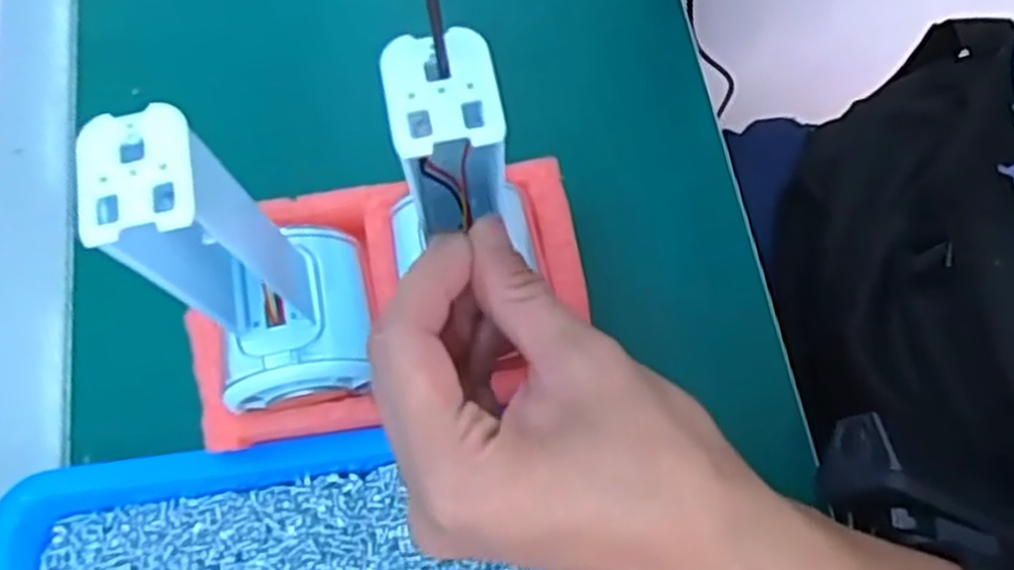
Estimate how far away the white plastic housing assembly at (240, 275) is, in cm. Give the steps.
Edge pixels: (103, 114), (351, 392)
Real span ≈ 11.0 cm
Span in pixels = √((351 - 103)² + (392 - 114)²) = 373 px
Focal length ≈ 800 px
Depth = focal length × real span / span in pixels = 800 × 11.0 / 373 = 23.6 cm
